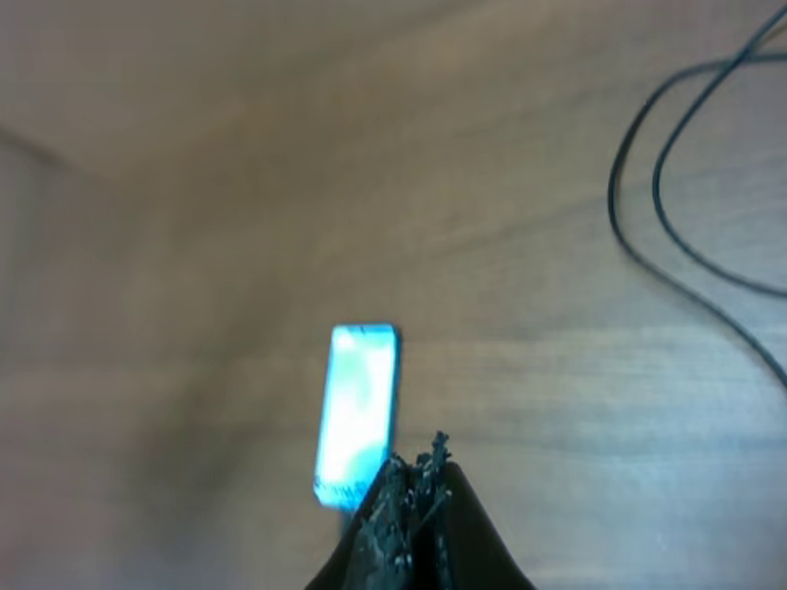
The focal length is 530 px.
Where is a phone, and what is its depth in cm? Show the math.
Location: (364, 344)
Opposite edges: (346, 510), (369, 325)
Span in the image = sqrt((369 - 346)^2 + (510 - 325)^2) = 186 px
True span: about 16.5 cm
Distance from the camera = focal length * true span / span in the image = 530 * 16.5 / 186 = 47.0 cm
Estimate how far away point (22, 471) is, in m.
0.749
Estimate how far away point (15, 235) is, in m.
0.918
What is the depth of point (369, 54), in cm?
62.0
